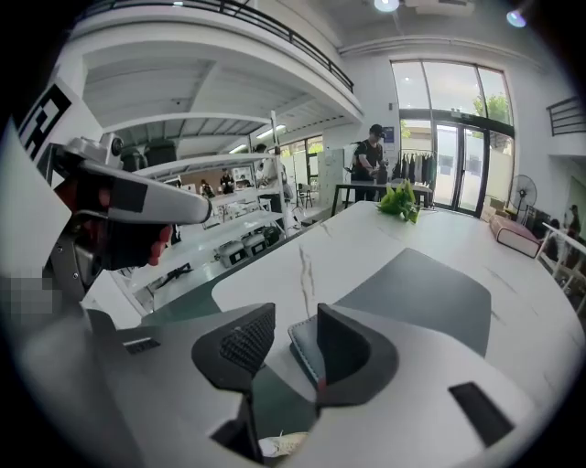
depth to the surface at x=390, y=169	3180 millimeters
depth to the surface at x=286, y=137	4739 millimeters
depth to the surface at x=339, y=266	223 millimeters
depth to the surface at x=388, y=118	2632 millimeters
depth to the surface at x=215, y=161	1115 millimeters
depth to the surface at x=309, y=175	5110 millimeters
